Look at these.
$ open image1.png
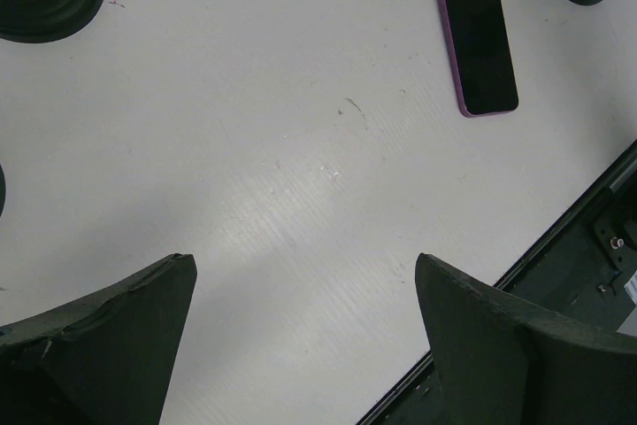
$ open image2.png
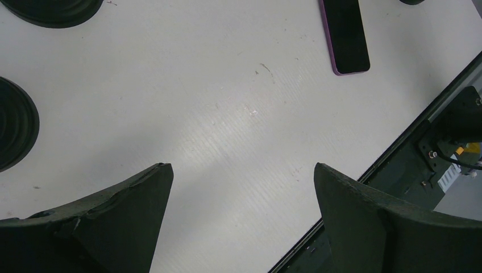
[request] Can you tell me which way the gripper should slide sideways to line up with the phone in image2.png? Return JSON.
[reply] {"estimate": "right"}
